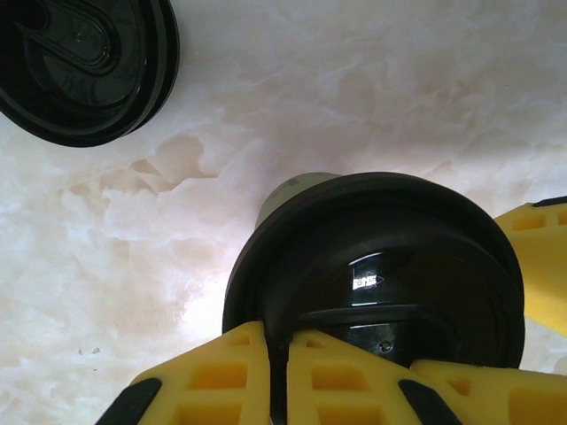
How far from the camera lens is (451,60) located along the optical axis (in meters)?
0.187

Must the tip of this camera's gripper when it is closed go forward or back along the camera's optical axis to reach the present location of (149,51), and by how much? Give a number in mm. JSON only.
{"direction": "forward", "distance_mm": 40}

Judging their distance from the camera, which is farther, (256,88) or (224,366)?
(256,88)

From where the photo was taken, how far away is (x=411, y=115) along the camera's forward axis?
0.193 meters

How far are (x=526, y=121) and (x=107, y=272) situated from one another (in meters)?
0.259

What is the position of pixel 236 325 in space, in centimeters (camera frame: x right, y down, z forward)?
(-1.2, 3.1, 9.9)

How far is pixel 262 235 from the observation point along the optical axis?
0.300 feet

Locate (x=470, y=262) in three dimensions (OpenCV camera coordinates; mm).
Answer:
(46, 11, 83)

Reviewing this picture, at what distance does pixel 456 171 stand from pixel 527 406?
160mm

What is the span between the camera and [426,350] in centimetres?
9.2

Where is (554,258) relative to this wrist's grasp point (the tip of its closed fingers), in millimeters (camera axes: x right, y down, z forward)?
(90, -20, 20)

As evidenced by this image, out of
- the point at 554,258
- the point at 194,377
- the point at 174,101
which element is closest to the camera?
the point at 194,377

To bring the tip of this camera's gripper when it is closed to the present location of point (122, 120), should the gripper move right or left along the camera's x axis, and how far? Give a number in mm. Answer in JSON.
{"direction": "left", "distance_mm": 66}

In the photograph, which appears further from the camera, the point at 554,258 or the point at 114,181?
the point at 114,181

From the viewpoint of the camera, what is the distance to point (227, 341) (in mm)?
80

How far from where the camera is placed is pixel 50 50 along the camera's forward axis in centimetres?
15.4

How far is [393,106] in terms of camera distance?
19.1 cm

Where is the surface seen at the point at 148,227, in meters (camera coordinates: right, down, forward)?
(-0.074, 0.007, 0.198)

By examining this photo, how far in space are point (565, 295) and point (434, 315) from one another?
0.066 meters

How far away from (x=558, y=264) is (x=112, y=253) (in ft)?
0.679

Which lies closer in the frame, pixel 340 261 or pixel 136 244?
pixel 340 261

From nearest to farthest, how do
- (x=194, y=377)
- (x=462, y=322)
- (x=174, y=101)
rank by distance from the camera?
(x=194, y=377) < (x=462, y=322) < (x=174, y=101)

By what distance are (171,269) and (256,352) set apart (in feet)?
0.470

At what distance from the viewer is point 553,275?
0.382 feet

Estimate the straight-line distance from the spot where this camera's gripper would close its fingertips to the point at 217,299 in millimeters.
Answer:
126

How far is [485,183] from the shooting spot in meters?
0.207

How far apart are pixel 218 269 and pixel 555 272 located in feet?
0.520
